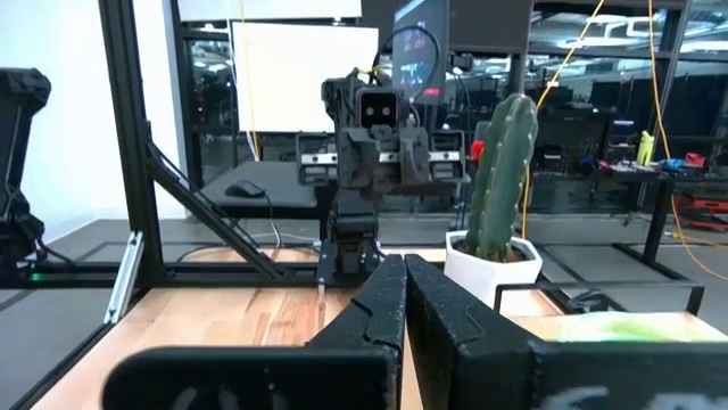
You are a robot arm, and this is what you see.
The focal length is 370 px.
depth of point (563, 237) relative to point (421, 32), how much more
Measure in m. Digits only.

2.18

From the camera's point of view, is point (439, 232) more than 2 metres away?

yes

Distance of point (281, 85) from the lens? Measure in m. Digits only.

3.05

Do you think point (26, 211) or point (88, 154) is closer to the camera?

point (26, 211)

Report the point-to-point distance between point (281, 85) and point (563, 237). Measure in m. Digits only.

2.76

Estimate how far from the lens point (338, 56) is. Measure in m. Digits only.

3.00

